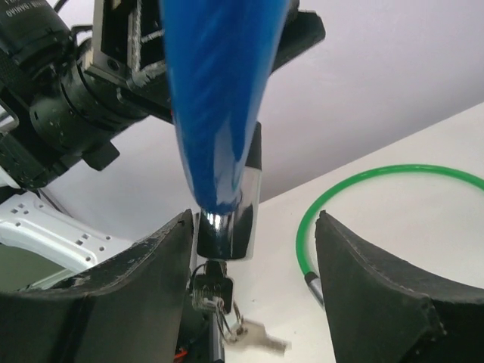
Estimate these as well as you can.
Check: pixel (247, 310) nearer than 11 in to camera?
no

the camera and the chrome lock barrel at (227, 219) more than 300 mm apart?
no

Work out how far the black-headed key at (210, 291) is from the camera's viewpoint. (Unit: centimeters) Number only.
13.2

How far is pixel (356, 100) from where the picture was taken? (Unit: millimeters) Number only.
647

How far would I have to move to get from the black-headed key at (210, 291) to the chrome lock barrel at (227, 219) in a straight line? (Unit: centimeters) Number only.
3.0

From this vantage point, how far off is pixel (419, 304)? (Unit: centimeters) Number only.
5.4

